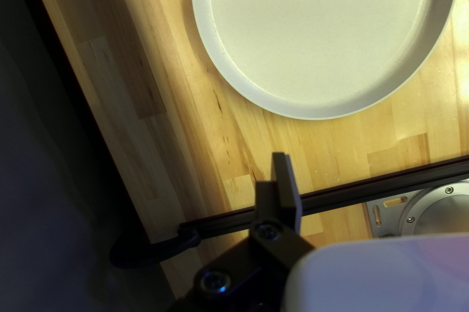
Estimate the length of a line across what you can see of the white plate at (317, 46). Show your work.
Actual span ≈ 22.5 cm
Edges: (207, 51), (430, 51)
Span in the image = 430 - 207 = 223 px
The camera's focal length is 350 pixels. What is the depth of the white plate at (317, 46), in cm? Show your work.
Distance = focal length * actual span / span in the image = 350 * 22.5 / 223 = 35.3 cm
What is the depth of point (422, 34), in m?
0.353
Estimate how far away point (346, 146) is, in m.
0.403
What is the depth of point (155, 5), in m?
0.356
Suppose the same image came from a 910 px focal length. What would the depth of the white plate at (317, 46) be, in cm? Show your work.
Distance = focal length * actual span / span in the image = 910 * 22.5 / 223 = 91.8 cm
